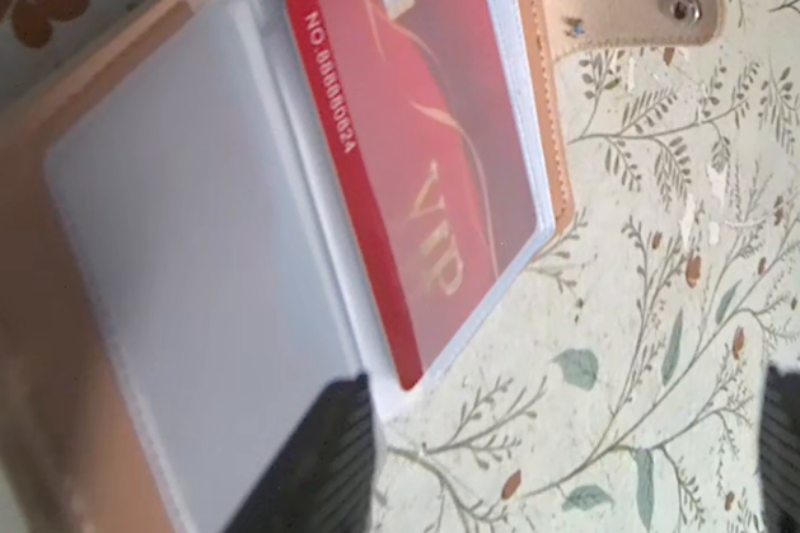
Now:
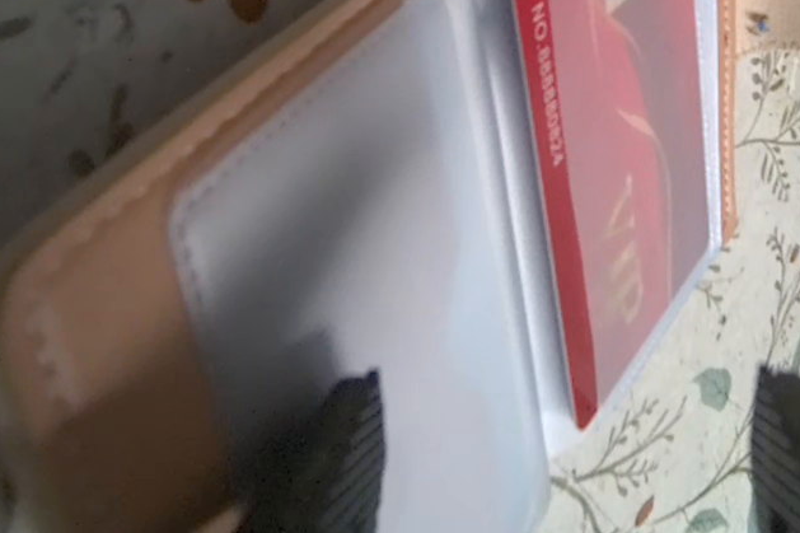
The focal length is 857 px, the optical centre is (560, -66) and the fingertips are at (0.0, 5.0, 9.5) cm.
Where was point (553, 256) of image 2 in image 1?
[356, 235]
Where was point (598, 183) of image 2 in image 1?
[398, 169]
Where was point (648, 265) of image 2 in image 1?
[466, 244]
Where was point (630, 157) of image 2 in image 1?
[432, 145]
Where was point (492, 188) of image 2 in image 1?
[295, 178]
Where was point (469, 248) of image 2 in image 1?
[278, 231]
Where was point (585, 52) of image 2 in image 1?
[369, 53]
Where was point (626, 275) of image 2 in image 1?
[440, 252]
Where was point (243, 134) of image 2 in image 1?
[54, 137]
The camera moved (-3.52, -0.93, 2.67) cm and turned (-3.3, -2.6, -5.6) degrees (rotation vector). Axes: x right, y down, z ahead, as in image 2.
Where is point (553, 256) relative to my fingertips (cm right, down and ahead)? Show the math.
In image 1: (356, 235)
Lens distortion: small
Without the rotation = (356, 235) rotated by (3.3, 2.6, 5.6) degrees = (375, 159)
Parallax in x = 375 - 553 = -178 px
Pixels from centre = 375 - 560 = -185 px
Depth = (focal length * move right - pixels from centre * move ahead) / parallax = (857 * (-3.52) - (-185) * 2.67) / (-178) = (-3016.64 - (-493.95)) / (-178) = -2522.69 / (-178) = 14.2 cm
Right of the camera ~ -0.1 cm
Down from the camera ~ 5.0 cm
From the fingertips = (right, down, depth) - fingertips = (-0.1, 5.0, 14.2) - (0.0, 5.0, 9.5) = (-0.1, 0.0, 4.7) cm
Would closing now pinch that exact spot? no
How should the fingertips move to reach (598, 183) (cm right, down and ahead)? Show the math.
In image 1: (398, 169)
Lens distortion: small
Without the rotation = (398, 169) rotated by (3.3, 2.6, 5.6) degrees = (421, 101)
Parallax in x = 421 - 598 = -177 px
Pixels from centre = 421 - 560 = -139 px
Depth = (focal length * move right - pixels from centre * move ahead) / parallax = (857 * (-3.52) - (-139) * 2.67) / (-177) = (-3016.64 - (-371.13)) / (-177) = -2645.51 / (-177) = 14.9 cm
Right of the camera ~ 0.7 cm
Down from the camera ~ 4.1 cm
From the fingertips = (right, down, depth) - fingertips = (0.7, 4.1, 14.9) - (0.0, 5.0, 9.5) = (0.7, -0.9, 5.4) cm
Would closing now pinch that exact spot? no
